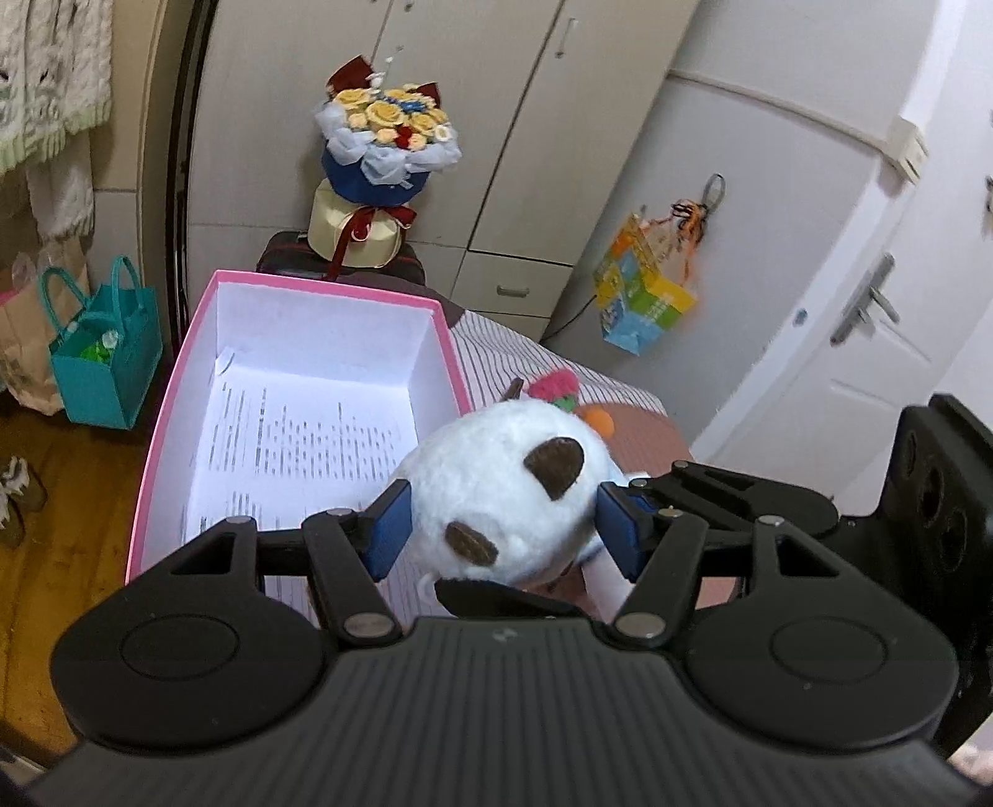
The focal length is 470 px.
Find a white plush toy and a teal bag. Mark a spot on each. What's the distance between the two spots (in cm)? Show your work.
White plush toy: at (504, 483), depth: about 13.3 cm
Teal bag: at (122, 390), depth: about 71.4 cm
Offset across the image: about 77.5 cm
Depth offset = 71.4 - 13.3 = 58.1 cm
Straight-line distance = sqrt(offset across the image^2 + depth offset^2) = sqrt(77.5^2 + 58.1^2) = 96.9 cm
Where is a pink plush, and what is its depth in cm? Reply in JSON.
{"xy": [557, 385], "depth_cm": 49.3}
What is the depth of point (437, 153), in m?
0.72
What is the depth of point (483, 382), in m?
0.52
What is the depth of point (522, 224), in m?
1.17
